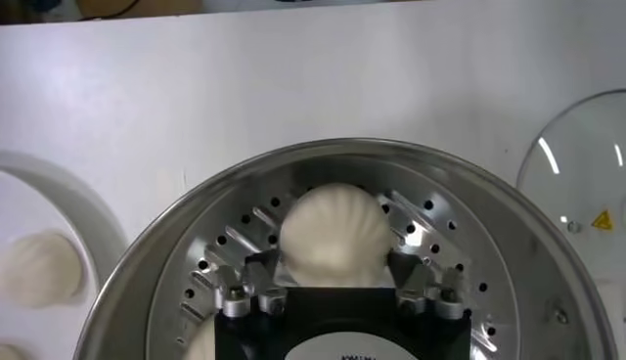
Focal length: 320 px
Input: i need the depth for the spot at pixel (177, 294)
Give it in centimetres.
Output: 23.1 centimetres
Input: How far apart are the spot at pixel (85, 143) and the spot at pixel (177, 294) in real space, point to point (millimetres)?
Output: 246 millimetres
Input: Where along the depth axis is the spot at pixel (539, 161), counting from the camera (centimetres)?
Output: 39.9 centimetres
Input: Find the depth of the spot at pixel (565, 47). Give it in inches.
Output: 15.7 inches
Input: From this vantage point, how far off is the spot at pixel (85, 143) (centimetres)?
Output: 36.4 centimetres
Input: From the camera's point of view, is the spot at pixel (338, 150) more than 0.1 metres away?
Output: Yep
